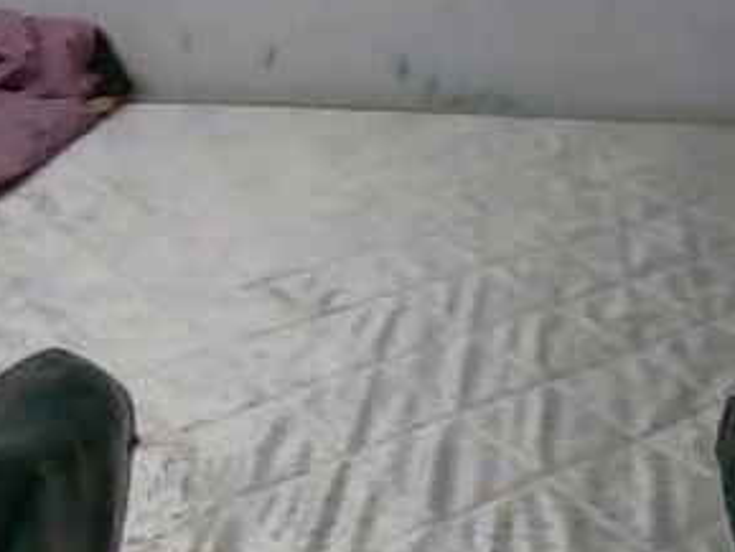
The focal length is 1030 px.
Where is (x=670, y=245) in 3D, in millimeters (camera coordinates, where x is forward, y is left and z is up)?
(1067, -307, 29)

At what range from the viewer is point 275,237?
3.621 feet

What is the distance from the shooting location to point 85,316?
958 mm

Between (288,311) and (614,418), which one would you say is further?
(288,311)

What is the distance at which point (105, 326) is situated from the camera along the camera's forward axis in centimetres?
93.7

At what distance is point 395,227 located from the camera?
1.117 m

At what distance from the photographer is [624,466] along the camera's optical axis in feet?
2.431

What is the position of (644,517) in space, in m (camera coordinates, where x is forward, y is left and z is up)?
(0.692, -0.187, -0.163)

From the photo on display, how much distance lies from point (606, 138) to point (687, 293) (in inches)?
16.90

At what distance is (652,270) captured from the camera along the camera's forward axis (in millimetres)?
1020

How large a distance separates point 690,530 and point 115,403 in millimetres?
650

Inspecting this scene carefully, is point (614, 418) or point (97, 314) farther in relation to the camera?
point (97, 314)

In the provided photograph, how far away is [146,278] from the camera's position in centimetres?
102.6

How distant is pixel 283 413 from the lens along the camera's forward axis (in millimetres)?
805

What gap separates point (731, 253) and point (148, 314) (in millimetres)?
577

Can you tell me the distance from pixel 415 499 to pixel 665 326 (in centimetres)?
32.7

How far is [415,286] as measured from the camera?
99.3 cm

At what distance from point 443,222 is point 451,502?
47.3cm

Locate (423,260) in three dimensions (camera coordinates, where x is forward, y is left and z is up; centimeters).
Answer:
(104.4, -5.5, 1.4)

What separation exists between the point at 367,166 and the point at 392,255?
0.254 metres
